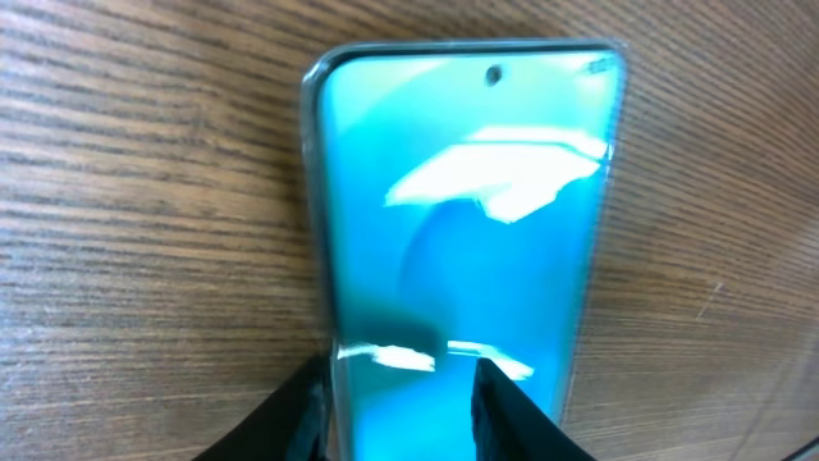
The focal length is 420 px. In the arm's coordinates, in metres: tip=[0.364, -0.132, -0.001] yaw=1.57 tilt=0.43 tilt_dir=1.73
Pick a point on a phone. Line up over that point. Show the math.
Phone: at (458, 128)
Where the gripper would land: (398, 366)
Gap right in the image ≈ 0.011 m
Gap up in the image ≈ 0.055 m
Image right, in the arm's axes = (cos(yaw), sin(yaw)) = (cos(1.57), sin(1.57)) = (0.001, 1.000)
Image up, in the arm's axes = (-sin(yaw), cos(yaw)) = (-1.000, 0.001)
Move = gap right × image right + gap up × image up = 0.011 × (0.001, 1.000) + 0.055 × (-1.000, 0.001) = (-0.055, 0.011) m
Target = tip + move = (0.364, -0.132) + (-0.055, 0.011) = (0.309, -0.121) m
Distance to move = √((-0.055)² + 0.011²) = 0.056 m
Lined up already (within 0.02 m)? 0.056 ≥ 0.02, so no
